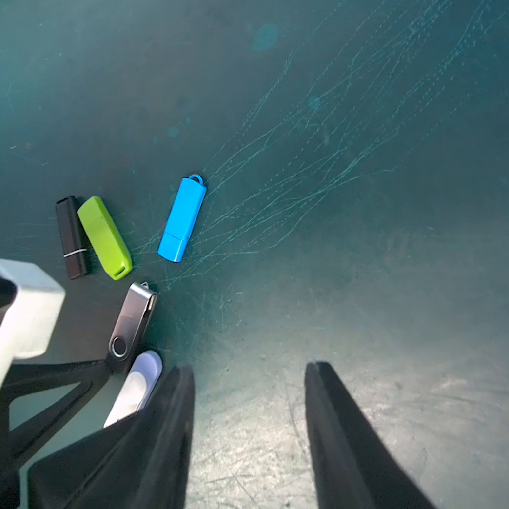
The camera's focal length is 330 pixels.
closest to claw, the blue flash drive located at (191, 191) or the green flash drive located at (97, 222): The blue flash drive
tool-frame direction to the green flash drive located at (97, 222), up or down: Down
